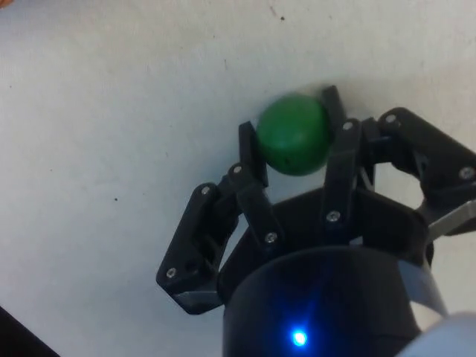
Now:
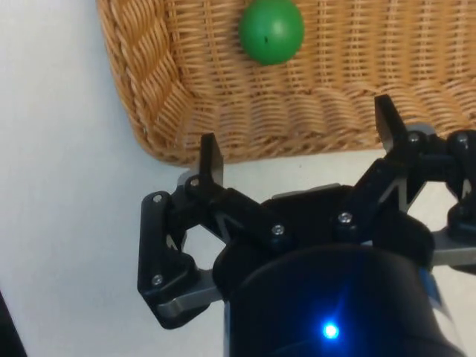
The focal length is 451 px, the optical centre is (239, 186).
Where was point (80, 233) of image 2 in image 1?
out of view
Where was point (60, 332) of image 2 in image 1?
[28, 290]
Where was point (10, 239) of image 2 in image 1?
out of view
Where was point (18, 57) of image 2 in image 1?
out of view
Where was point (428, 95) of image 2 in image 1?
out of view
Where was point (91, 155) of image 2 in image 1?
out of view
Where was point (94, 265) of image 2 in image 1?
[11, 210]
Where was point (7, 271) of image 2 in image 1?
out of view
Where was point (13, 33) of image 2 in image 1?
out of view
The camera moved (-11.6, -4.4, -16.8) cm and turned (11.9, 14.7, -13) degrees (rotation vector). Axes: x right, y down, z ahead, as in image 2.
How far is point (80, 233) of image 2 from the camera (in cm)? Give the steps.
Same point in image 1: out of view, so can't triangulate
Depth by eye ~ 43.2 cm
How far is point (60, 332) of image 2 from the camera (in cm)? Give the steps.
Same point in image 1: (28, 290)
Lens distortion: small
Without the rotation = (28, 290) rotated by (-11.9, -14.7, 13) degrees = (-196, 345)
Parallax in x = -196 - 60 = -256 px
Pixels from centre = -196 - 239 = -435 px
Depth = (focal length * move right - pixels from centre * move ahead) / parallax = (451 * (-11.6) - (-435) * (-16.8)) / (-256) = (-5231.6 - 7308) / (-256) = -12539.6 / (-256) = 49.0 cm
